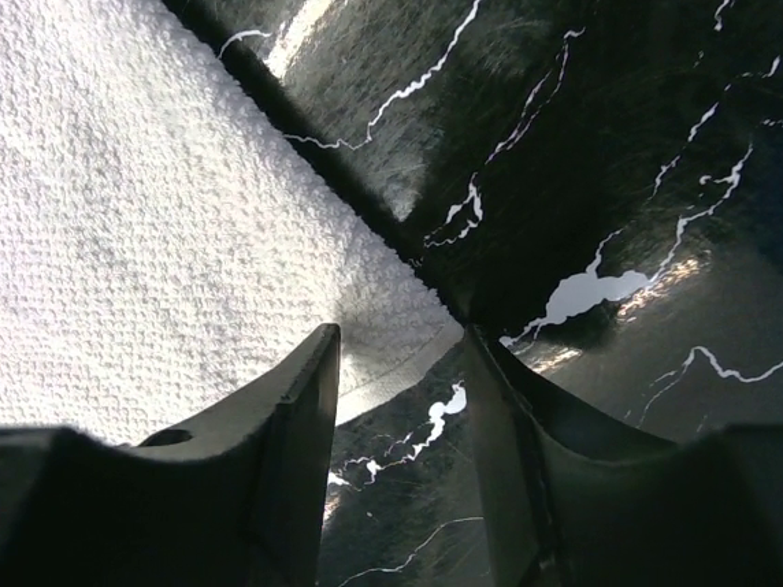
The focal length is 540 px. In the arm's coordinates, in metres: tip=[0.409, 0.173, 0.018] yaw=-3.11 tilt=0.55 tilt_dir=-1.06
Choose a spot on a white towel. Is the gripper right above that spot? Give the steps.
White towel: at (156, 246)
Where the gripper would land: (407, 323)
Error right in the picture ≈ -0.082 m
Error up in the picture ≈ 0.017 m
Picture right, in the arm's axes = (cos(yaw), sin(yaw)) = (cos(-3.11), sin(-3.11)) = (-1.000, -0.032)
Picture up, in the arm's axes = (-sin(yaw), cos(yaw)) = (0.032, -1.000)
Move = error right × picture right + error up × picture up = -0.082 × (-1.000, -0.032) + 0.017 × (0.032, -1.000) = (0.083, -0.014) m
Goal = tip + move = (0.409, 0.173) + (0.083, -0.014) = (0.492, 0.159) m
Length of the move = √(0.083² + (-0.014)²) = 0.084 m
Lined up (within 0.02 m)? 0.084 ≥ 0.02, so no
